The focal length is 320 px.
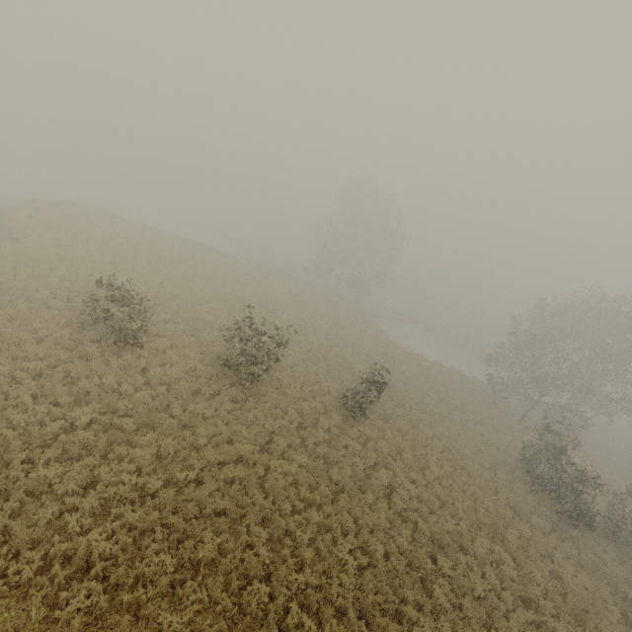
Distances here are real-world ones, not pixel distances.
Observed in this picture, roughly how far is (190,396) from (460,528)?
40.8ft

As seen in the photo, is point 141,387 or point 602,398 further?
point 602,398

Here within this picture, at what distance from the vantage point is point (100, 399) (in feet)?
37.1

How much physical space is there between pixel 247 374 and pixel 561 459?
18920 millimetres

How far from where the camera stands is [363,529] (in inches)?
440

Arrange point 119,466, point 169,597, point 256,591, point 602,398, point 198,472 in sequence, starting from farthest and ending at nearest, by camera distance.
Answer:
point 602,398 → point 198,472 → point 119,466 → point 256,591 → point 169,597

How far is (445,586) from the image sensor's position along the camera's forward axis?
10266mm

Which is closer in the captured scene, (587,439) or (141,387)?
(141,387)

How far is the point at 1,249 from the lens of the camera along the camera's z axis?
56.2ft

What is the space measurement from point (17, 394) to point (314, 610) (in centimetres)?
1048

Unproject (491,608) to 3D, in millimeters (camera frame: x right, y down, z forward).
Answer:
(5746, 9599, 10359)

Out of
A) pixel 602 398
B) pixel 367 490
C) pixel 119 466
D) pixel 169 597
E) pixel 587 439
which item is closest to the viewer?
pixel 169 597

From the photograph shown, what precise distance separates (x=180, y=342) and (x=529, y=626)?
1764cm

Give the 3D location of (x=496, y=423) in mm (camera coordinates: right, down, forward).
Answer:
(15906, 9457, 27891)

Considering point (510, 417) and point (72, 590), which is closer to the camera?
point (72, 590)

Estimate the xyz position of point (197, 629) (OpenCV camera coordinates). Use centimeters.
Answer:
(-258, 686, 691)

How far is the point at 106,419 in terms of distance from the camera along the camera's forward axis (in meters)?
10.4

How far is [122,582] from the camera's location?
22.6 feet

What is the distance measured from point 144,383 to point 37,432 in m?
4.57
